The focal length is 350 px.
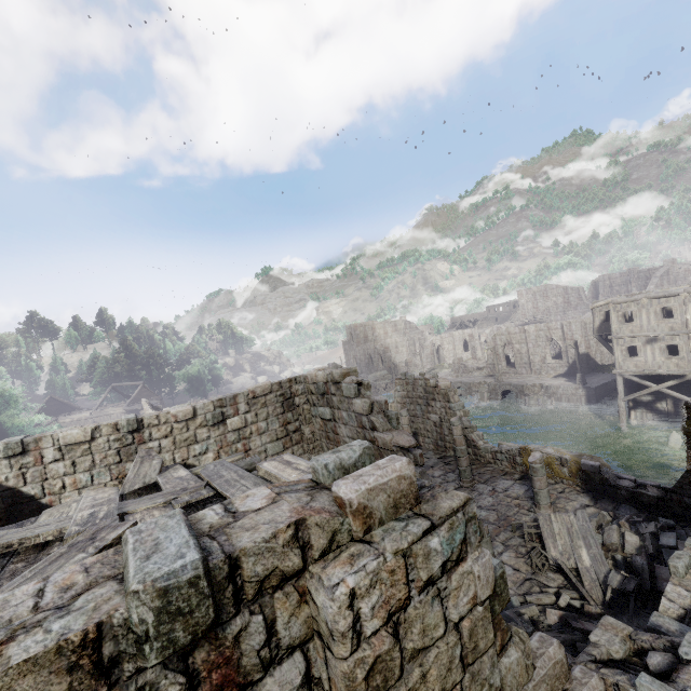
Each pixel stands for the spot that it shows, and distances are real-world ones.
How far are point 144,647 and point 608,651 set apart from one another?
7.37m

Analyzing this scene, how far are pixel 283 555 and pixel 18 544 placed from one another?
6076 millimetres

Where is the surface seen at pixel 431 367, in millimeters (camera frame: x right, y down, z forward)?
(17437, 4496, 70188)

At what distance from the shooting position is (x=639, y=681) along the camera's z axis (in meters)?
4.58

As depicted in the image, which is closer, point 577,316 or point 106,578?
point 106,578

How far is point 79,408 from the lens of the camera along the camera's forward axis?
53219 mm

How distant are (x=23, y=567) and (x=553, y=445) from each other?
1246 inches

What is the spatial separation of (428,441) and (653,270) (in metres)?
60.0

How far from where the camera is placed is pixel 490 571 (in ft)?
8.36

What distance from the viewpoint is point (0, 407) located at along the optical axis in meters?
34.6

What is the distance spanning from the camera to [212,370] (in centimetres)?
6788

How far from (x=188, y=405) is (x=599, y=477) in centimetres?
1588

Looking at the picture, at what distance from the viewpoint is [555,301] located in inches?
2443

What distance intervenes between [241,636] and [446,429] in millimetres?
20001

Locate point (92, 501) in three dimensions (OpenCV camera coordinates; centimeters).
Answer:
(-500, 308, 682)

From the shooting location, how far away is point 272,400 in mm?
12219

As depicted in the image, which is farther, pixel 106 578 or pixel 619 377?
pixel 619 377

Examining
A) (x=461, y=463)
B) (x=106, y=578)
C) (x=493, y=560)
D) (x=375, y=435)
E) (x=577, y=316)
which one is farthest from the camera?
(x=577, y=316)

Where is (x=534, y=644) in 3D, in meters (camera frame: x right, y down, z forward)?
(1.97, 3.11, 3.60)

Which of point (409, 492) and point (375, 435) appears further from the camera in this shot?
point (375, 435)

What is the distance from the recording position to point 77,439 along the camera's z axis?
360 inches

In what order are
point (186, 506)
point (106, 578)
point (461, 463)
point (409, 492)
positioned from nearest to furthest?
point (106, 578) → point (409, 492) → point (186, 506) → point (461, 463)

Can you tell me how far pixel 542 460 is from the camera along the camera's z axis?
43.5ft
